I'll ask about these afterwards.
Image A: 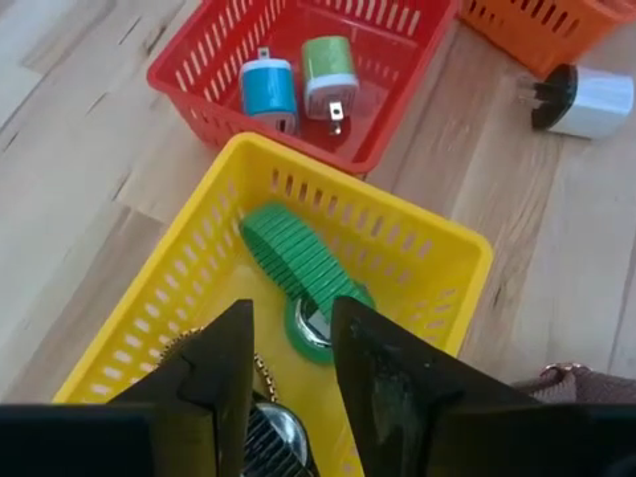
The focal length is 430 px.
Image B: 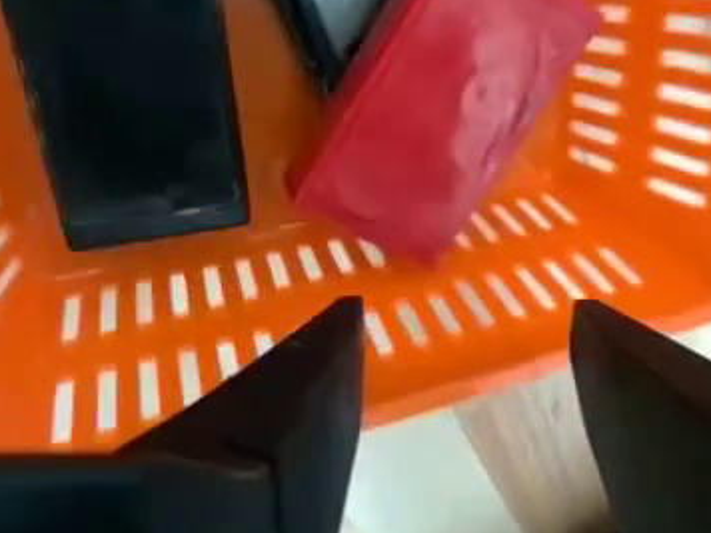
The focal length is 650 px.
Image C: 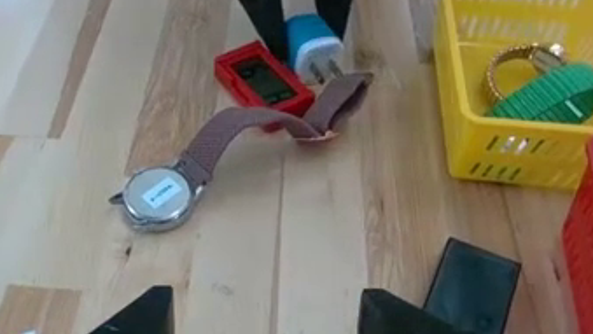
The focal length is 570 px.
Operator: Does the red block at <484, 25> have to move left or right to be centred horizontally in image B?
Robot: left
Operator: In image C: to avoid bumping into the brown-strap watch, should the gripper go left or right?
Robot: right
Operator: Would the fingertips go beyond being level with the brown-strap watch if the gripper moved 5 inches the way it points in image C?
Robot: No
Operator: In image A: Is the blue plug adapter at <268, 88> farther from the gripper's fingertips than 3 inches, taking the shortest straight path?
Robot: Yes
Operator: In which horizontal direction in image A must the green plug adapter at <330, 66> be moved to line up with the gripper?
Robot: left
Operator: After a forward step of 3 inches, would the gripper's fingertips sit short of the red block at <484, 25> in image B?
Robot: No
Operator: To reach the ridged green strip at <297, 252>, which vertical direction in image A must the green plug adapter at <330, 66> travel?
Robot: down
